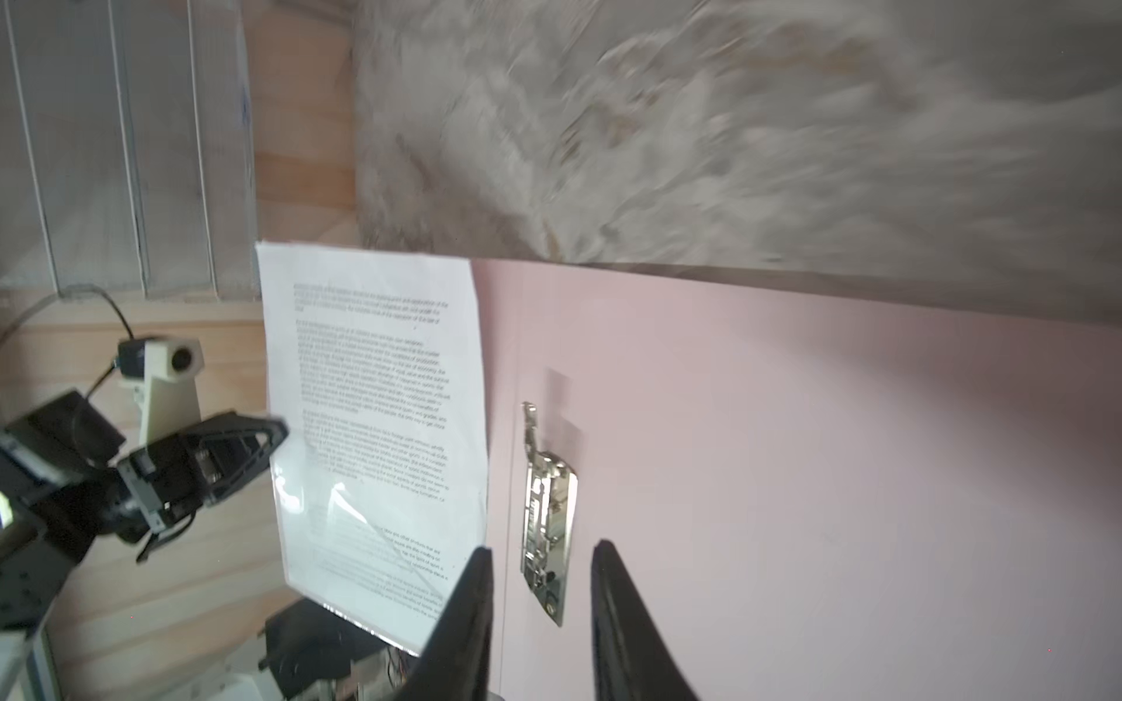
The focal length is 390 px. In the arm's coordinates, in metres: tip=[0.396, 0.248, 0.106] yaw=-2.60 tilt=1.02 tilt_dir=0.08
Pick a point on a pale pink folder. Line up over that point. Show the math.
Pale pink folder: at (847, 468)
Where the gripper would land: (725, 477)
Offset right in the picture ≈ 0.036 m
Offset up in the picture ≈ 0.013 m
Picture right, in the arm's axes = (cos(yaw), sin(yaw)) = (cos(-2.60), sin(-2.60)) = (-0.857, -0.516)
Picture up, in the arm's axes = (-sin(yaw), cos(yaw)) = (0.516, -0.857)
Move = offset right × picture right + offset up × picture up = 0.036 × (-0.857, -0.516) + 0.013 × (0.516, -0.857) = (-0.024, -0.030) m
Goal = tip + move = (0.396, 0.248) + (-0.024, -0.030) = (0.372, 0.218) m
Distance to move = √((-0.024)² + (-0.030)²) = 0.038 m
Lined up to begin with (within 0.02 m)? 0.038 ≥ 0.02, so no
